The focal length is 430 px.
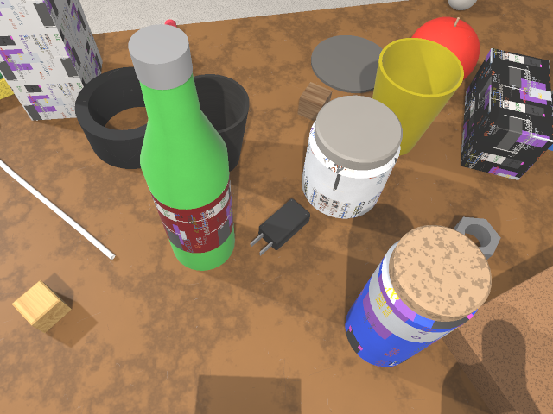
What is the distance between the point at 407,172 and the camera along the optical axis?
0.469 metres

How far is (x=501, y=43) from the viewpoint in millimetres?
587

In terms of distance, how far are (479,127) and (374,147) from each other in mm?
159

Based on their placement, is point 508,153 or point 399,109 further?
point 508,153

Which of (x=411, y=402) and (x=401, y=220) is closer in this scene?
(x=411, y=402)

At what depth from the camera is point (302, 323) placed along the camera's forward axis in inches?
14.94

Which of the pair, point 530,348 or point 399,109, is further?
point 399,109

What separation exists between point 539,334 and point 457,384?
7.8cm

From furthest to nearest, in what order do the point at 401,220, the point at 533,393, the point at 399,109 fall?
the point at 401,220
the point at 399,109
the point at 533,393

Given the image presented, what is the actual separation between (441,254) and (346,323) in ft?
0.457

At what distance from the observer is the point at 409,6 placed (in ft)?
2.032

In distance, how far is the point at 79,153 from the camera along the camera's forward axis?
461 mm

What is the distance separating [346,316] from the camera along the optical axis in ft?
1.236

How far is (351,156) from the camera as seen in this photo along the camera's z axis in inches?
13.90

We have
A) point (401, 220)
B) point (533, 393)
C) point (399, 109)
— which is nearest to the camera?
point (533, 393)

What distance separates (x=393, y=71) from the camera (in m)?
0.449

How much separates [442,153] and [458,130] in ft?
0.143

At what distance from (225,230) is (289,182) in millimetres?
120

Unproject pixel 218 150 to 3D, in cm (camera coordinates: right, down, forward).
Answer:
(-3.9, -3.7, 28.3)

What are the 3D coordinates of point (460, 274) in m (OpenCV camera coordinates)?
(0.107, 0.039, 0.249)

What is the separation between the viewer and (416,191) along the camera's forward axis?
0.456m

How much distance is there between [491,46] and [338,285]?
0.418m

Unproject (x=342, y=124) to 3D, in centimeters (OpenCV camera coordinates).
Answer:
(5.7, -7.1, 37.0)
